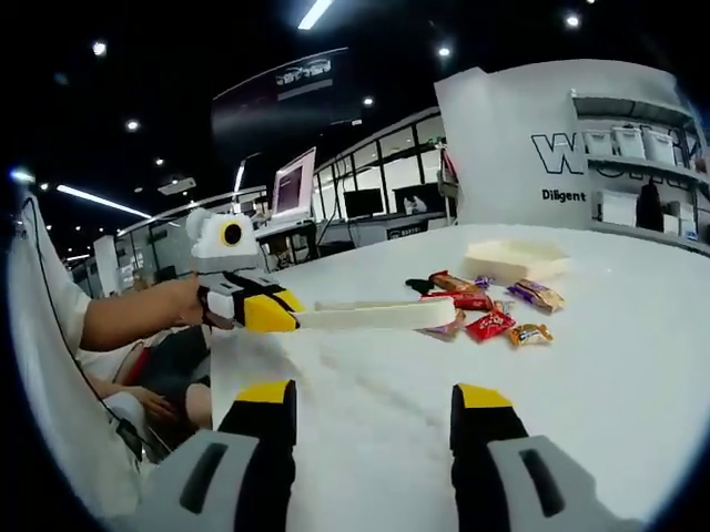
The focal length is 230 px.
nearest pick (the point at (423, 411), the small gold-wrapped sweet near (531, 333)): The point at (423, 411).
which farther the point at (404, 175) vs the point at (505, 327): The point at (404, 175).
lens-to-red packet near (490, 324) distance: 203 mm.
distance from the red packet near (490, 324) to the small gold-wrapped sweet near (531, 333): 44 mm.
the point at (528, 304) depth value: 238 mm.
